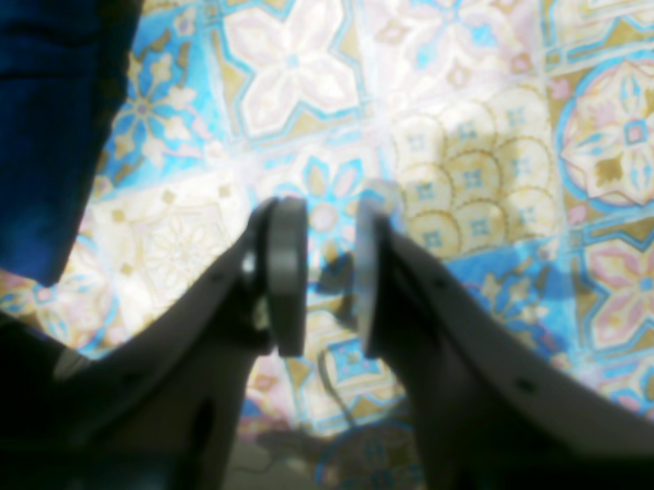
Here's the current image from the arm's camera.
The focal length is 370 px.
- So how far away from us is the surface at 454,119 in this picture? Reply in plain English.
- Along the camera's viewing axis, the surface at 454,119 is 8.2 inches out.
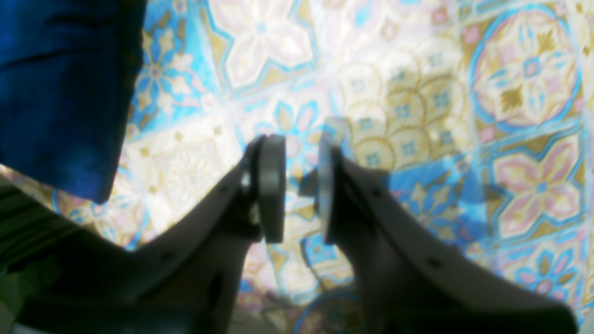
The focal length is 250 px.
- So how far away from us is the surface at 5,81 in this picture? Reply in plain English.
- Along the camera's viewing axis, the surface at 5,81 is 7.1 inches out.
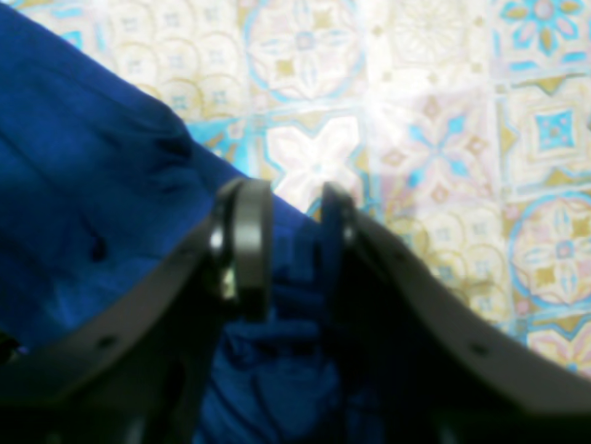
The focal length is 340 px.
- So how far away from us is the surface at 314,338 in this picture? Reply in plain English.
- Along the camera's viewing axis, the surface at 314,338 is 8.5 inches out.
